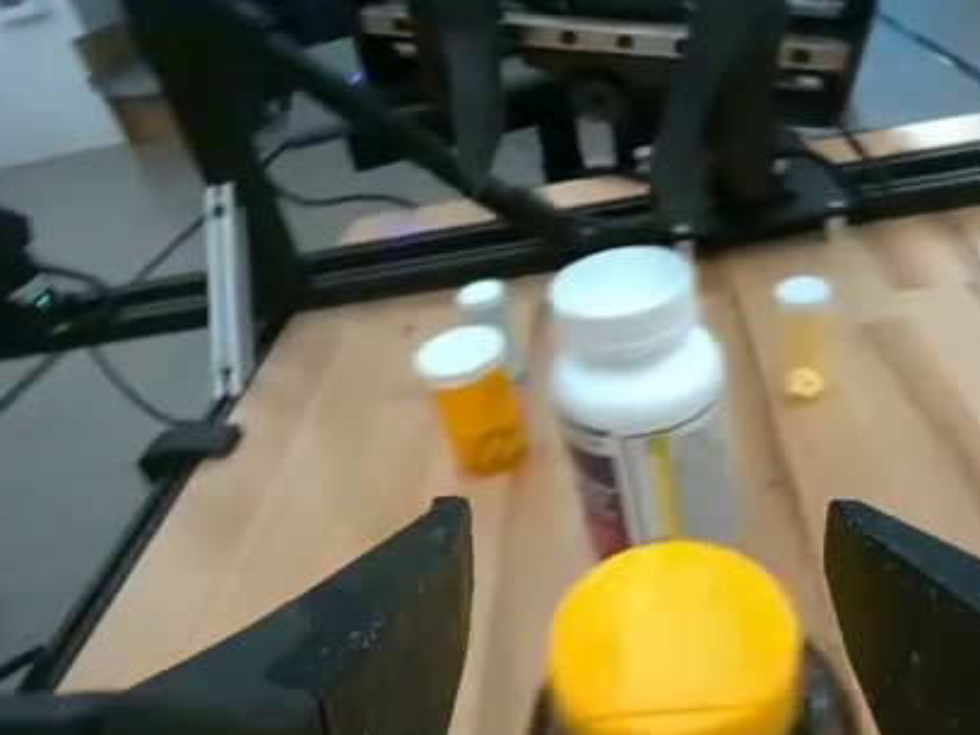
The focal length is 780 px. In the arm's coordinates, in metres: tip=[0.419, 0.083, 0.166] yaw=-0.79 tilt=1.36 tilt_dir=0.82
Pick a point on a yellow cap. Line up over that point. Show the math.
Yellow cap: at (680, 651)
Spot straight below the gripper: (694, 709)
Error right in the image: about -0.001 m
Error up in the image: about 0.011 m
Image right, in the arm's axes = (cos(yaw), sin(yaw)) = (cos(-0.79), sin(-0.79)) = (0.704, -0.710)
Image up, in the arm's axes = (-sin(yaw), cos(yaw)) = (0.710, 0.704)
Move = error right * image right + error up * image up = -0.001 * (0.704, -0.710) + 0.011 * (0.710, 0.704) = (0.007, 0.008) m
New position = tip + move = (0.419, 0.083) + (0.007, 0.008) = (0.426, 0.091) m
Length of the move = sqrt(0.007^2 + 0.008^2) = 0.011 m
Lined up to begin with (within 0.02 m)? 0.011 < 0.02, so yes
